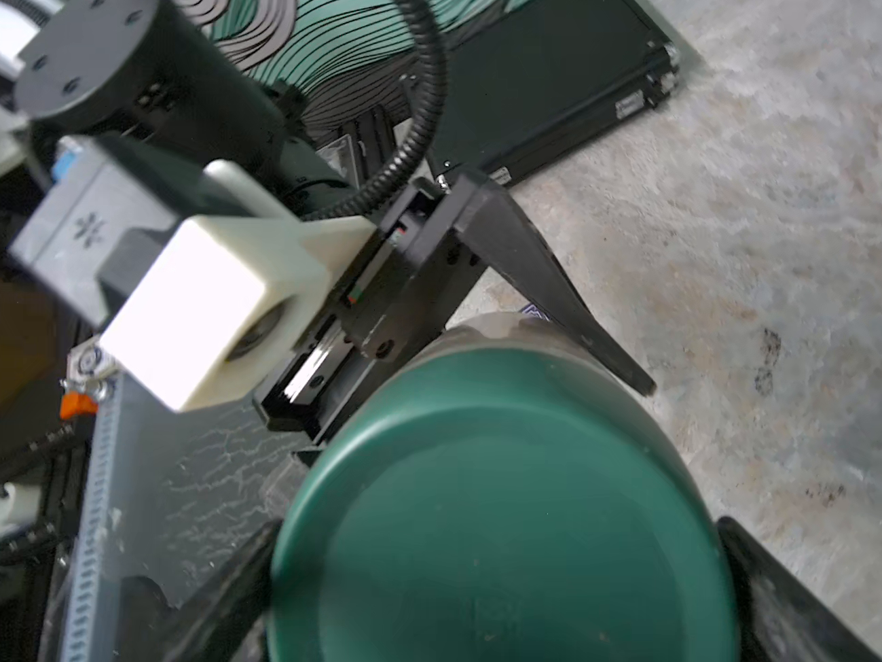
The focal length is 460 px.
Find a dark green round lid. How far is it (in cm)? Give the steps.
Pixel: (500, 544)
Opposite edges: (286, 521), (709, 519)
Size in pixels = √((709 - 286)² + (521 - 519)²) = 423 px
Physical size ≈ 7.1 cm
Depth = focal length · physical size / size in pixels = 460 · 7.1 / 423 = 7.7 cm
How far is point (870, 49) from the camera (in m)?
0.489
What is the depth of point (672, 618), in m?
0.075
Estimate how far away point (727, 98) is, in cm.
51.6
